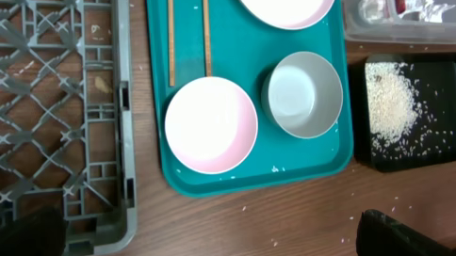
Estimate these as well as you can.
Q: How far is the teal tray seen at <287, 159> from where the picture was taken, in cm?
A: approximately 46.3 cm
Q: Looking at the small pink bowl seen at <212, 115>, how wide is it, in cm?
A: approximately 11.9 cm
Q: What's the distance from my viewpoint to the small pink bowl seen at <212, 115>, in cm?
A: approximately 41.0 cm
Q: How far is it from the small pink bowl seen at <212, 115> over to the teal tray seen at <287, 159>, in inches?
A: approximately 5.6 in
